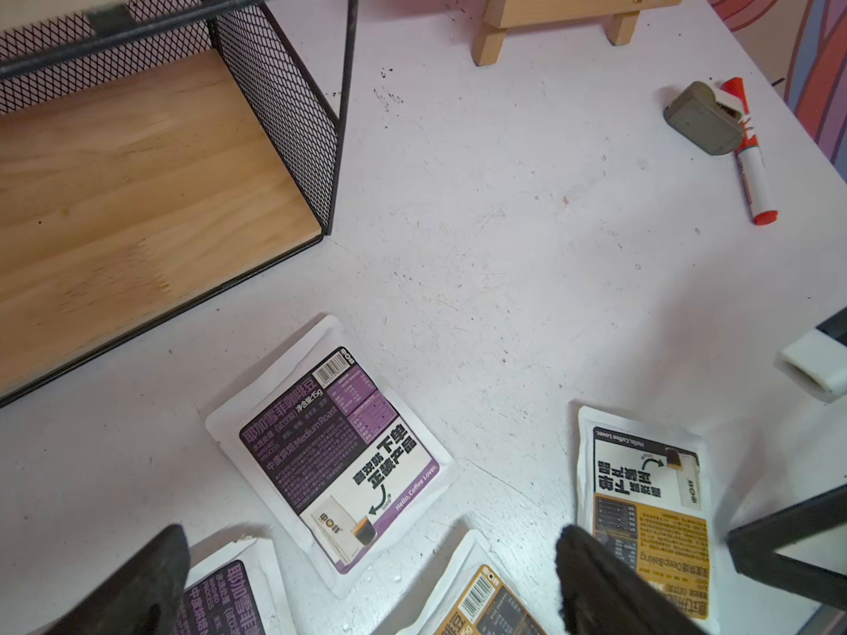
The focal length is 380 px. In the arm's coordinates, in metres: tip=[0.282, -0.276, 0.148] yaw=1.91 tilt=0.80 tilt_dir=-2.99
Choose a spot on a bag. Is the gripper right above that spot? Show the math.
Bag: at (331, 447)
Going straight down, the gripper lands at: (328, 502)
Offset right in the image ~ 0.000 m
Offset up in the image ~ 0.028 m
Image right, in the arm's axes = (cos(yaw), sin(yaw)) = (cos(1.91), sin(1.91)) = (-0.333, 0.943)
Image up, in the arm's axes = (-sin(yaw), cos(yaw)) = (-0.943, -0.333)
Move = offset right * image right + offset up * image up = 0.000 * (-0.333, 0.943) + 0.028 * (-0.943, -0.333) = (-0.026, -0.009) m
Target = tip + move = (0.282, -0.276) + (-0.026, -0.009) = (0.256, -0.285) m
Distance to move = sqrt((-0.026)**2 + (-0.009)**2) = 0.028 m
Lined up (within 0.02 m)? 0.028 >= 0.02, so no
